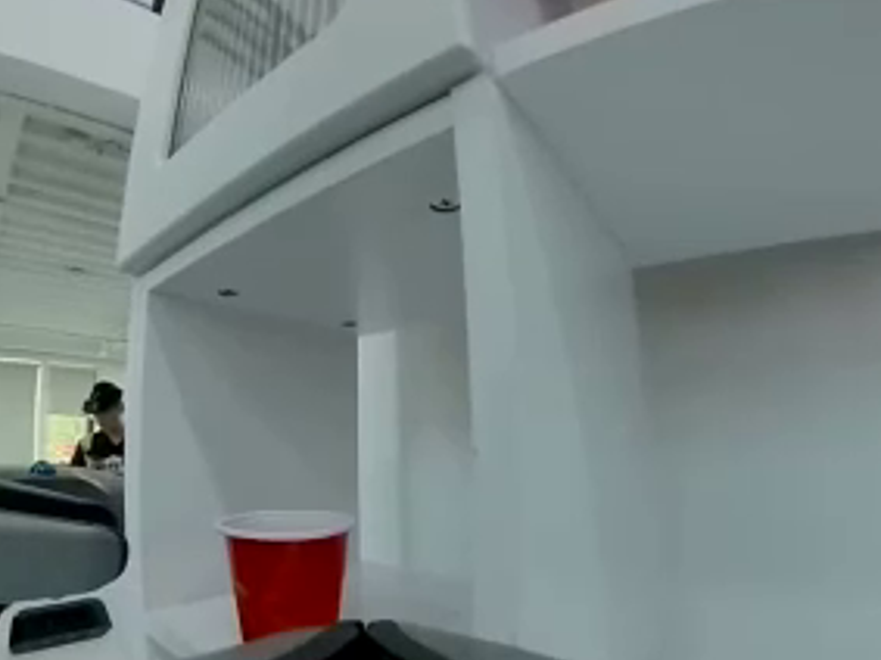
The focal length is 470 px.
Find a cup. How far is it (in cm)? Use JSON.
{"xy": [291, 574], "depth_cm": 21.1}
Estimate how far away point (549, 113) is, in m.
0.16
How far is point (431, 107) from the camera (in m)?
0.16
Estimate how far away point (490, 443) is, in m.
0.14
